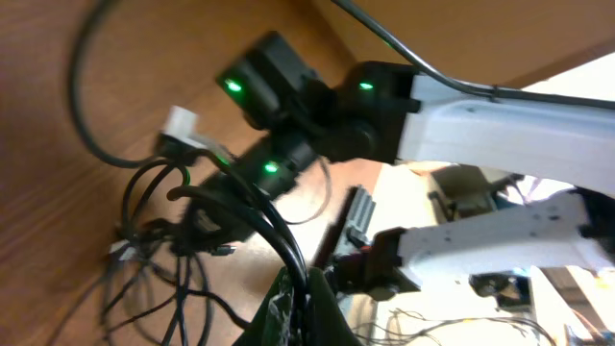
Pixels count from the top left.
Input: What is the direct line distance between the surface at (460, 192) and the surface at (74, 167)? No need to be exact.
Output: 2942mm
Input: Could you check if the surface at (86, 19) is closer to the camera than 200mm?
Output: No
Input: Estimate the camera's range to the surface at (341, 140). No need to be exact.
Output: 254mm
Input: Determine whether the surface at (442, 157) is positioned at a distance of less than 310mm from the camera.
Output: Yes
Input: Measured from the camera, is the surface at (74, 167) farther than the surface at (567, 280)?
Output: No
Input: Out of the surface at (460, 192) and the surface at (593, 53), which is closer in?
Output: The surface at (593, 53)
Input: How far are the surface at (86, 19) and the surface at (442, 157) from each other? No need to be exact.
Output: 453mm
